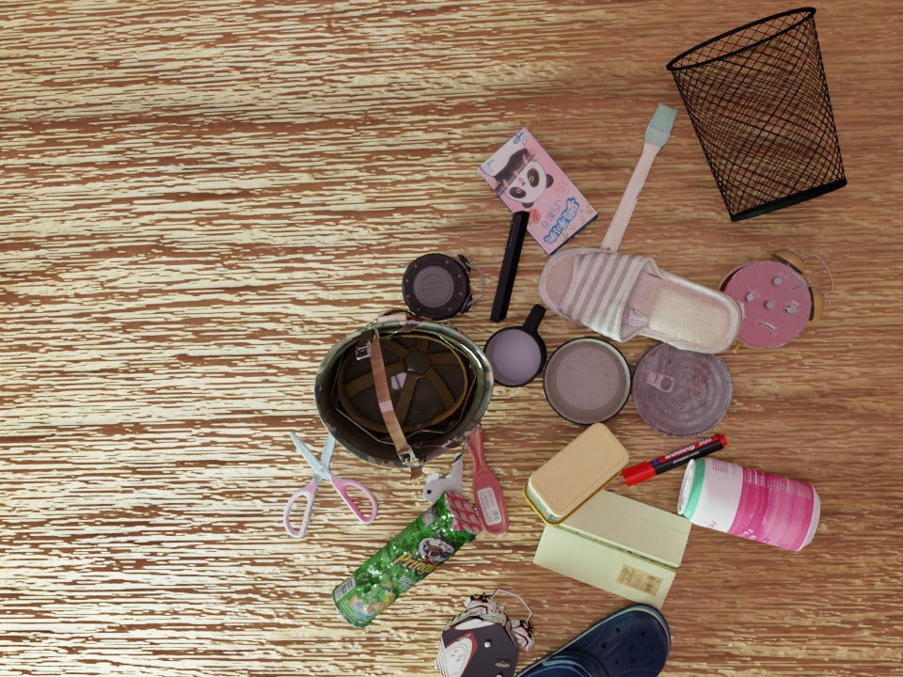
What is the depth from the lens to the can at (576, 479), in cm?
111.2
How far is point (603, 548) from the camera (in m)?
1.137
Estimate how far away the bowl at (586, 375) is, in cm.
114.6
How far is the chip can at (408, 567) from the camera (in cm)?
115.8
